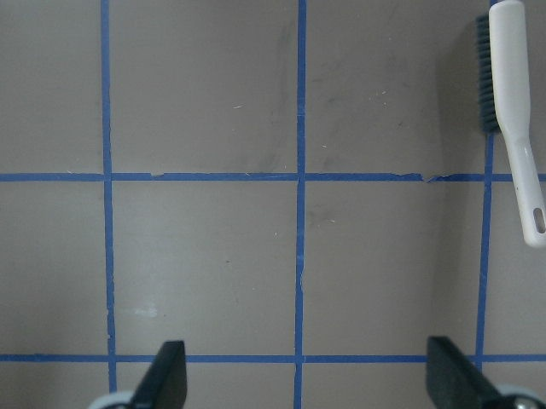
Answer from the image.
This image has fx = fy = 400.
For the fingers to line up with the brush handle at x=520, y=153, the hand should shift 259 millimeters right.
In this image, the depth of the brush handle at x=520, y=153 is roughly 439 millimeters.
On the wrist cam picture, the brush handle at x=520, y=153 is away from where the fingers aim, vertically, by 86 millimeters up.
